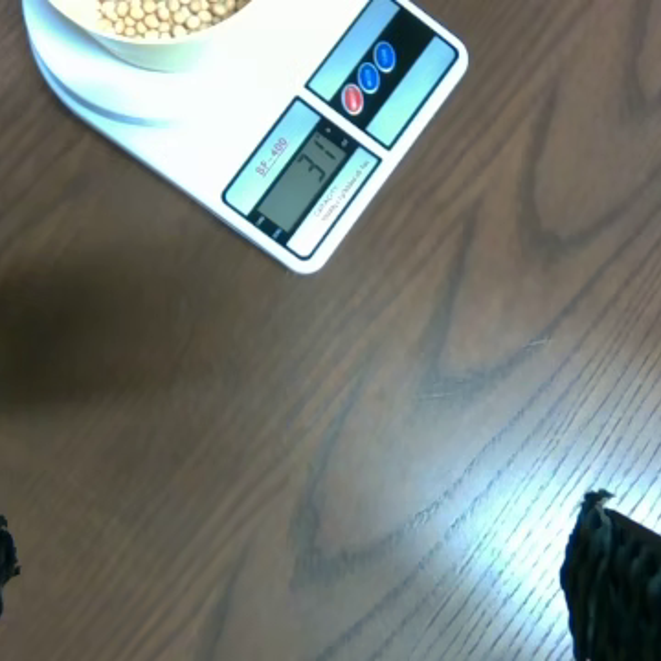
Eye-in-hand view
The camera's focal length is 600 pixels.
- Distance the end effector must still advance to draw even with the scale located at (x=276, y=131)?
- Something like 9.8 inches.
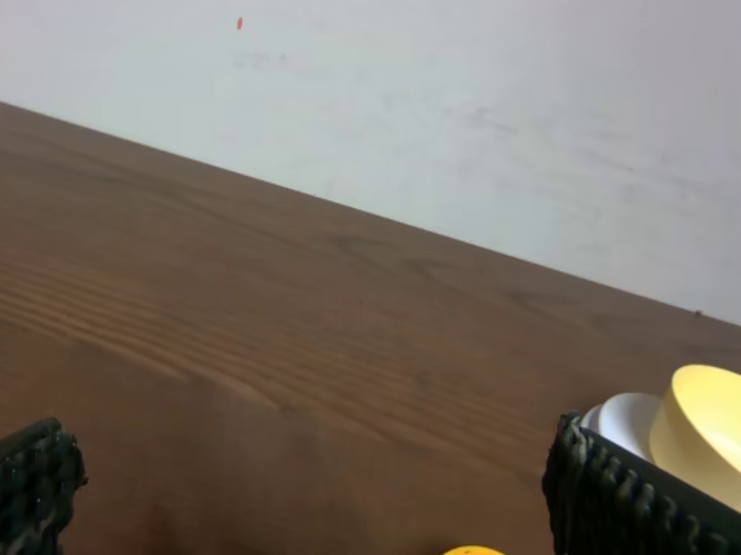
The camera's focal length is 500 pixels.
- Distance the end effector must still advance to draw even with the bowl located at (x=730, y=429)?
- Something like 6.9 inches.
